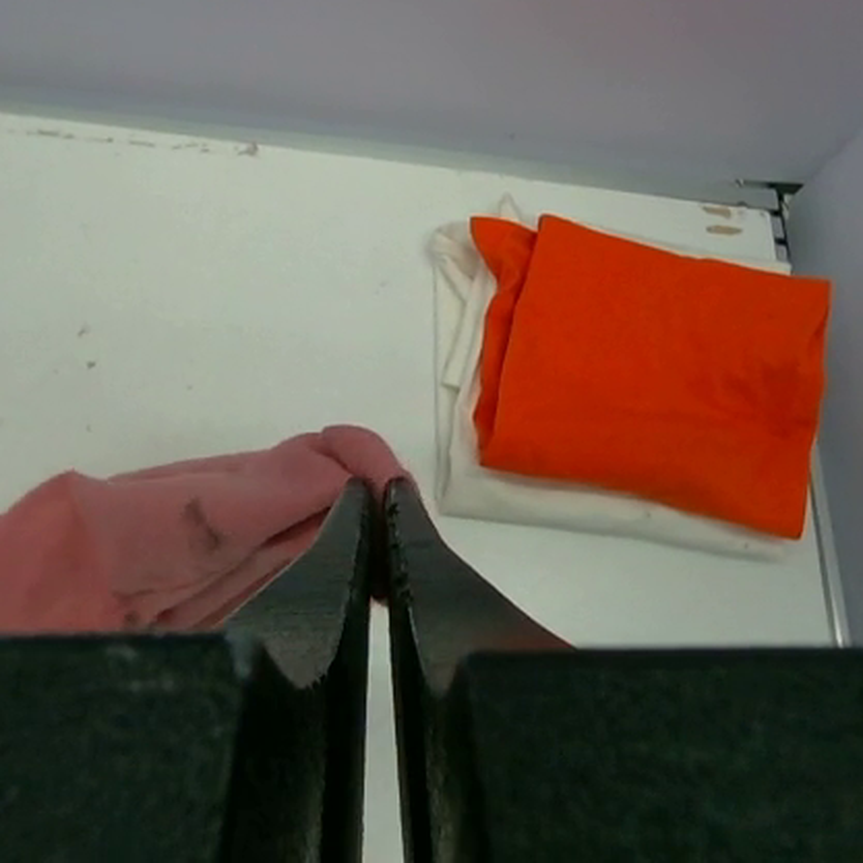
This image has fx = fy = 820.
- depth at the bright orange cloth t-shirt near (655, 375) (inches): 22
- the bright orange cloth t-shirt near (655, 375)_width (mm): 235
